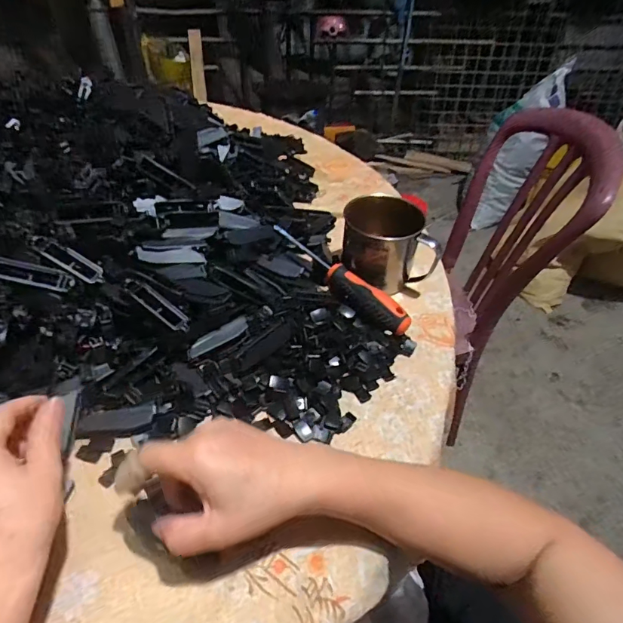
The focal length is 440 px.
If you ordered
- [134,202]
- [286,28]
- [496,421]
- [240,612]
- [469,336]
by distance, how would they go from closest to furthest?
1. [240,612]
2. [134,202]
3. [469,336]
4. [496,421]
5. [286,28]

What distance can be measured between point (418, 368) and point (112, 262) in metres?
0.326

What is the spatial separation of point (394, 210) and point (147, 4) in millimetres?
1794

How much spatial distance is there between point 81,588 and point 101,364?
0.186m

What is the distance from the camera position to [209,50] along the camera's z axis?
6.321 feet

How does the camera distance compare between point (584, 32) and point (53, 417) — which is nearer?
point (53, 417)

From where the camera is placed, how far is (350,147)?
1946mm

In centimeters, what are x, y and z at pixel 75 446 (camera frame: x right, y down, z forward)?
(-20.5, 11.8, 37.8)

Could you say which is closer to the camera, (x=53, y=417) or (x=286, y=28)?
(x=53, y=417)

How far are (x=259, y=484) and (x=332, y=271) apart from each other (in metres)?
0.272

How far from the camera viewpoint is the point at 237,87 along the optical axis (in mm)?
2001

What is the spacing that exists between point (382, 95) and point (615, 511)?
5.972ft

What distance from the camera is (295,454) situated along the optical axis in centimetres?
29.9

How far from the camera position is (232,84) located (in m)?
2.001

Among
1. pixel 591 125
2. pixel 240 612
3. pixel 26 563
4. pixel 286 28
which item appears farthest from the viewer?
pixel 286 28

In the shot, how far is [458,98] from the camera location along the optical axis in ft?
5.714

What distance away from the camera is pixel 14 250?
0.398 m

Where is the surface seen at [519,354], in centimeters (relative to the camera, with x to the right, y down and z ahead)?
(61.3, 12.6, 128.4)

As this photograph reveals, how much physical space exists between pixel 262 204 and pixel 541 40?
1.494 meters

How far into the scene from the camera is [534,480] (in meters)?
1.150

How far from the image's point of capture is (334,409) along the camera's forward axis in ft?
1.361

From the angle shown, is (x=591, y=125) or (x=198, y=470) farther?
(x=591, y=125)

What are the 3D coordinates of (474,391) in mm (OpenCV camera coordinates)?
(486, 240, 1302)
